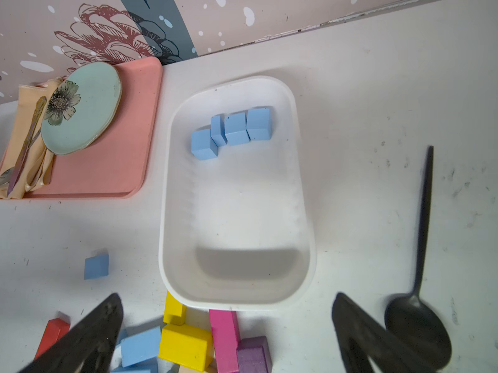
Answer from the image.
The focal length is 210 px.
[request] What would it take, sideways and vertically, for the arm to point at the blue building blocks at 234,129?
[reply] right by 0.7 cm, up by 2.2 cm
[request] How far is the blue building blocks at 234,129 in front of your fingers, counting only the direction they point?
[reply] 22.6 cm
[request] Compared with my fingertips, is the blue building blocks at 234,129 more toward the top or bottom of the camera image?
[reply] top
